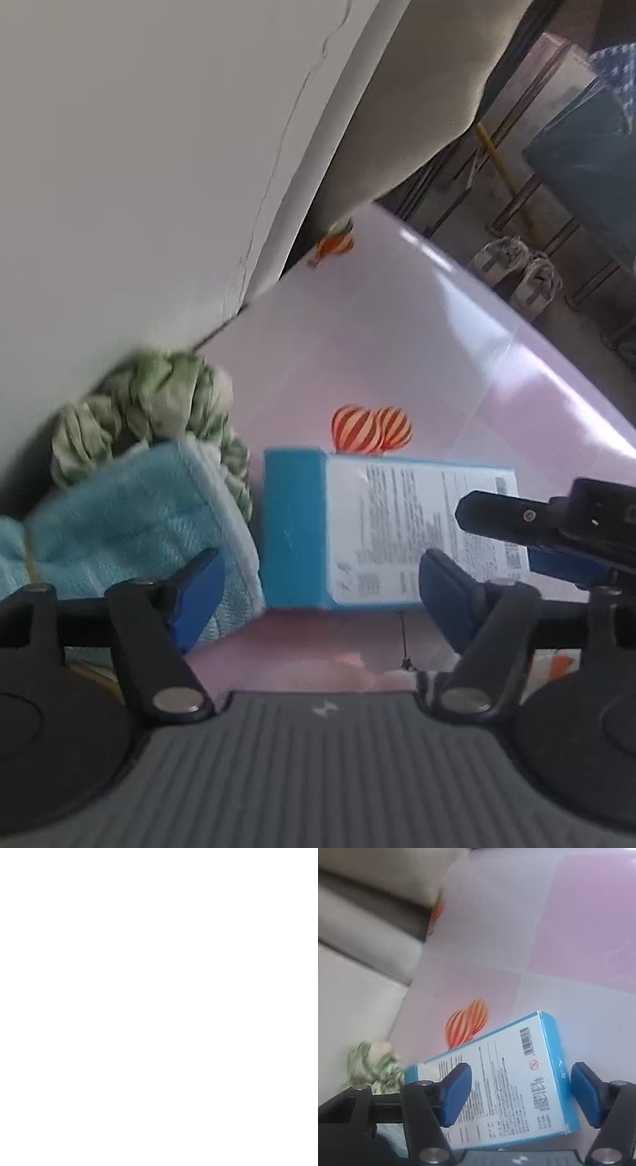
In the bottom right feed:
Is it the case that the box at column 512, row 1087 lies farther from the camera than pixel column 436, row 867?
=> No
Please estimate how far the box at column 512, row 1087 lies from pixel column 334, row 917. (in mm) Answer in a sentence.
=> The direct distance between the box at column 512, row 1087 and pixel column 334, row 917 works out to 200 millimetres.
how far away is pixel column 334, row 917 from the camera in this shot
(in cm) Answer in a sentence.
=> Seen from the camera, pixel column 334, row 917 lies at a depth of 22.2 centimetres.
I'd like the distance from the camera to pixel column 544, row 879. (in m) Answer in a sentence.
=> The depth of pixel column 544, row 879 is 0.215 metres.
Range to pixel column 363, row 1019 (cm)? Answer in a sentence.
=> Along the camera's viewing axis, pixel column 363, row 1019 is 26.0 centimetres out.
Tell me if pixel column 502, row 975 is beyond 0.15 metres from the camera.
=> Yes
